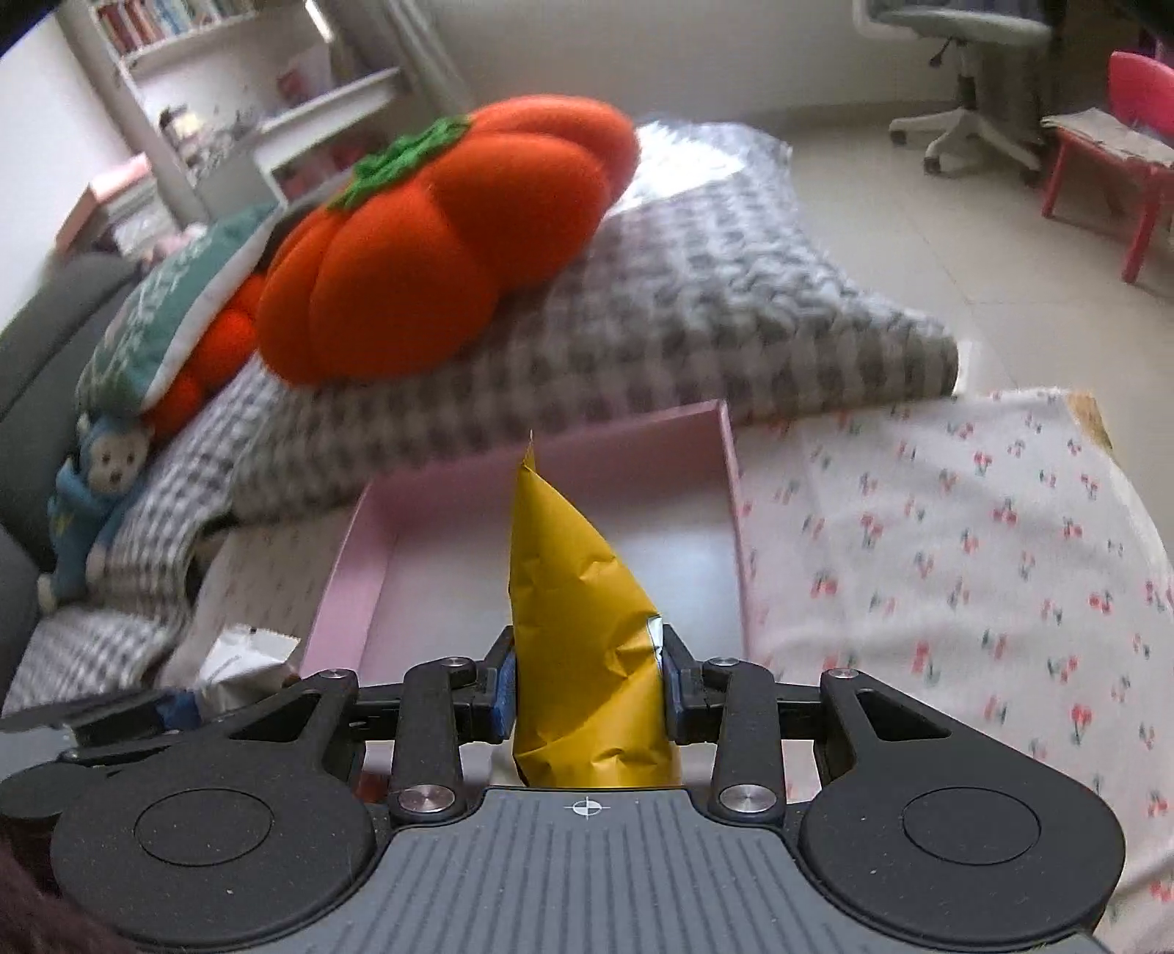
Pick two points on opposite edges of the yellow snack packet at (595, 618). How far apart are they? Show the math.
Actual size ≈ 3.2 cm
Edges: (512, 621), (659, 617)
Size in pixels = √((659 - 512)² + (621 - 617)²) = 147 px
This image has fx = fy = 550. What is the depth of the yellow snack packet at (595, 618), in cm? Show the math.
Depth = focal length · actual size / size in pixels = 550 · 3.2 / 147 = 12.0 cm
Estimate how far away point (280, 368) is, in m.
0.40
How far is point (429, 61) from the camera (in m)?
1.36
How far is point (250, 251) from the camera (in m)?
0.62
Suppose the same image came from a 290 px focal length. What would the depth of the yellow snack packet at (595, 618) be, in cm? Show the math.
Depth = focal length · actual size / size in pixels = 290 · 3.2 / 147 = 6.3 cm
